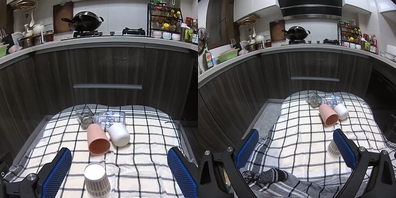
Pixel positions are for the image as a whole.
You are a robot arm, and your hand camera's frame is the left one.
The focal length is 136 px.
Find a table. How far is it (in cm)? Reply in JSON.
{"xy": [62, 137], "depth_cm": 51.4}
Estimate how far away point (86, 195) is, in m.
0.32
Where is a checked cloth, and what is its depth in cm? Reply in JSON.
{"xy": [139, 181], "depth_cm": 36.1}
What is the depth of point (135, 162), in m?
0.42
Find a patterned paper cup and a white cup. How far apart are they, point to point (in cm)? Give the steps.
Patterned paper cup: pixel (96, 181), depth ~ 27.3 cm
White cup: pixel (119, 135), depth ~ 45.6 cm
Gap across the image ~ 9.2 cm
Depth gap = 45.6 - 27.3 = 18.3 cm
Straight-line distance = sqrt(gap across the image**2 + depth gap**2) = sqrt(9.2**2 + 18.3**2) = 20.5 cm
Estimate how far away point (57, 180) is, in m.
0.08
